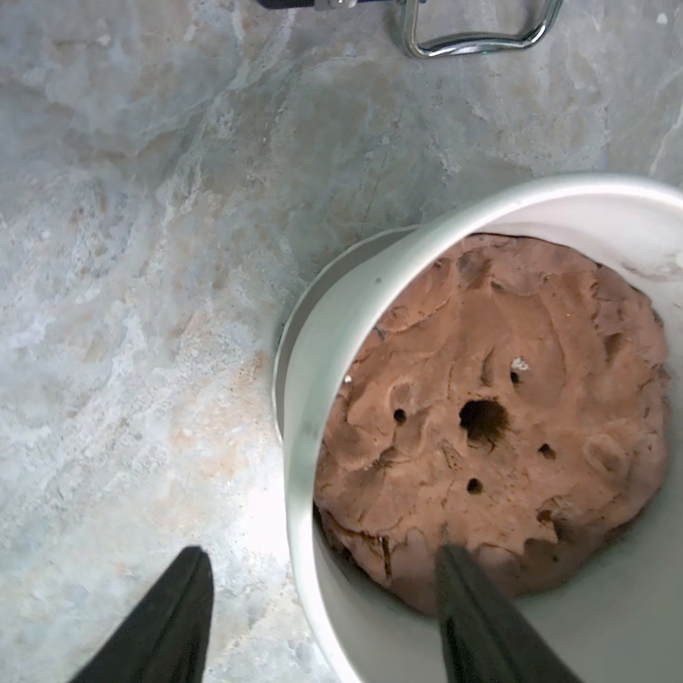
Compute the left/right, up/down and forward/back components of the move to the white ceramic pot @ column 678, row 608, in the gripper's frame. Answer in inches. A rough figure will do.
6 inches to the right, 3 inches down, 1 inch forward.
